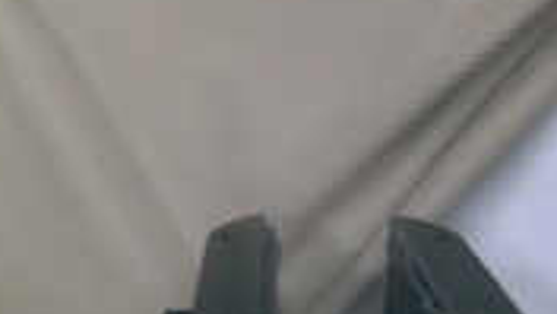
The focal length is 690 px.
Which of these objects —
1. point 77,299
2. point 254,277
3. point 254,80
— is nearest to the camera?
point 254,277

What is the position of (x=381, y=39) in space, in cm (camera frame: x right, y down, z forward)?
(1.8, -2.0, 12.3)

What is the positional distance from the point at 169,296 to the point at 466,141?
0.170 ft

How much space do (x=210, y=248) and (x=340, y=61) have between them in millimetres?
47

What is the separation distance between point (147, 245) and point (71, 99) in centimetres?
4.2

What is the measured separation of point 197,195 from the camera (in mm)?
111

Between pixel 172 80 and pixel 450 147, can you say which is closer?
pixel 450 147

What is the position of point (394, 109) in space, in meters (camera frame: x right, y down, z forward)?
(0.018, -0.007, 0.109)

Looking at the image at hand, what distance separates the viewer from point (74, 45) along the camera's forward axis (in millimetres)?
144

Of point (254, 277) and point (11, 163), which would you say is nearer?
point (254, 277)

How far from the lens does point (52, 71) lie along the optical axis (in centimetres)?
14.0

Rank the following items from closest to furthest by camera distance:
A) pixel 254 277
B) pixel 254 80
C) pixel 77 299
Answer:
1. pixel 254 277
2. pixel 77 299
3. pixel 254 80

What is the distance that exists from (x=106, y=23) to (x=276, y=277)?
0.079 m

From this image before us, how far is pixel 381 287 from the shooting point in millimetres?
96

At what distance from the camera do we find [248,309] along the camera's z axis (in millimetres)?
75

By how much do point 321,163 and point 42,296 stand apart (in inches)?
1.88

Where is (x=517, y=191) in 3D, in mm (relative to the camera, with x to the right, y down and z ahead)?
(42, 6, 122)

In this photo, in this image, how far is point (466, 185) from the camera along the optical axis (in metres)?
0.105

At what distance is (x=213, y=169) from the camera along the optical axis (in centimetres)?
11.4

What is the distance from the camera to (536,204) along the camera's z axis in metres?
0.120

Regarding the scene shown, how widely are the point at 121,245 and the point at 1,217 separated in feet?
0.087

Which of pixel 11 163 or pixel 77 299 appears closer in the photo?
pixel 77 299

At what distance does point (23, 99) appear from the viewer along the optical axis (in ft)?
0.447
